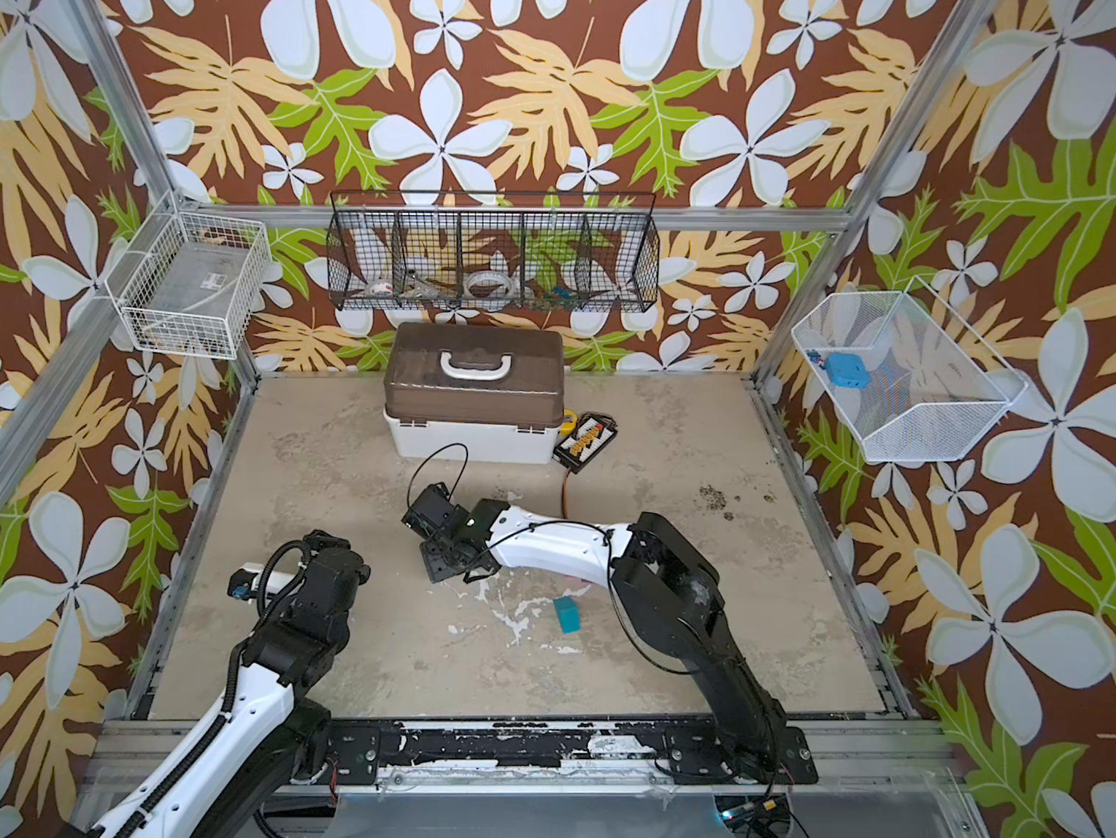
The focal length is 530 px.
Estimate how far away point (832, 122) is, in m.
0.844
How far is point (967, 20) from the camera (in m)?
0.722
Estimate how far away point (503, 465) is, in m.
1.058
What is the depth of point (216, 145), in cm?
86.6
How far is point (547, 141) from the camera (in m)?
0.862
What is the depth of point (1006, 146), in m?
0.685
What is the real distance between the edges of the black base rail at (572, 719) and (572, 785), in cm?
8.1
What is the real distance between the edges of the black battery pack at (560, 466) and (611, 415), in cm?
16.0
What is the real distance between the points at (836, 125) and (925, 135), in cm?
12.5
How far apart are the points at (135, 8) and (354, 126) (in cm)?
31.0
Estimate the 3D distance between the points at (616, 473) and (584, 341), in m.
0.314
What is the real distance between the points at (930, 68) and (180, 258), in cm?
119.4
